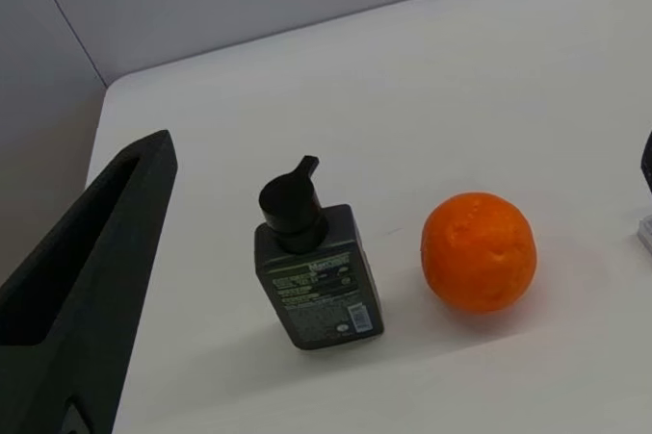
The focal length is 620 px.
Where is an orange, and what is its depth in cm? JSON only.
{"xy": [480, 252], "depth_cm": 38.2}
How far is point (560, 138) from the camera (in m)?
0.530
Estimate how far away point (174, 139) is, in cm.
63.1
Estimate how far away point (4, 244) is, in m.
0.871
